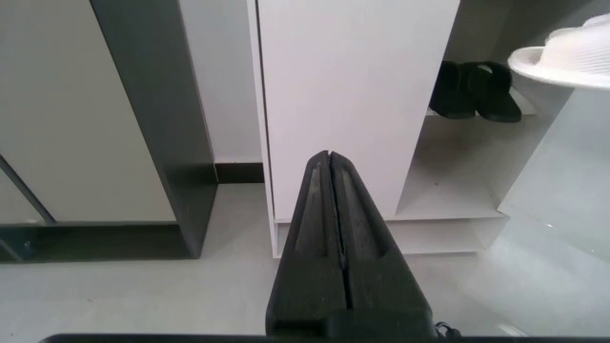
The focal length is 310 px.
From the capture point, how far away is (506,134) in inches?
24.98

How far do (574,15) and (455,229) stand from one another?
18.09 inches

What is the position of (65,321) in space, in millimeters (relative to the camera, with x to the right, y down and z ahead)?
(-472, 291, 633)

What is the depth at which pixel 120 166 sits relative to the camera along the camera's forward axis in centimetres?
51.5

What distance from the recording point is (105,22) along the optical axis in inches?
14.68

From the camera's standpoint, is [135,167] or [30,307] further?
[30,307]

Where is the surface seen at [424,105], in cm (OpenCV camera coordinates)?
(18.2, -10.5, 46.2)

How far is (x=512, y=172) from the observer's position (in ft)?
2.00

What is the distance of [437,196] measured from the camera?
2.249 feet

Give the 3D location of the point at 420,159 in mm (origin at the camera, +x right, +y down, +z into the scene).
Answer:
(293, -41, 767)

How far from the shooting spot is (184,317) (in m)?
0.64

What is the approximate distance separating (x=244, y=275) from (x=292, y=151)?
1.132 ft

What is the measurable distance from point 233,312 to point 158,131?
0.39 m

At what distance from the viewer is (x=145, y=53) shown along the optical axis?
0.47m

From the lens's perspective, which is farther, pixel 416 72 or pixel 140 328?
pixel 140 328

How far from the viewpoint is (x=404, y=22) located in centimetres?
37.9

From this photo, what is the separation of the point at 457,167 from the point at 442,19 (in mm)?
452

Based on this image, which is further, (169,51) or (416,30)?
(169,51)

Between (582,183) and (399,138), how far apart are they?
1.052ft

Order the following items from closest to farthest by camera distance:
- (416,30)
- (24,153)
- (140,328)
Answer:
(416,30), (24,153), (140,328)

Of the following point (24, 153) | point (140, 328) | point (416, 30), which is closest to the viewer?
point (416, 30)

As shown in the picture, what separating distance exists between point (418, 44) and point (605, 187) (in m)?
0.40

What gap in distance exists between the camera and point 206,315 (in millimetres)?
642
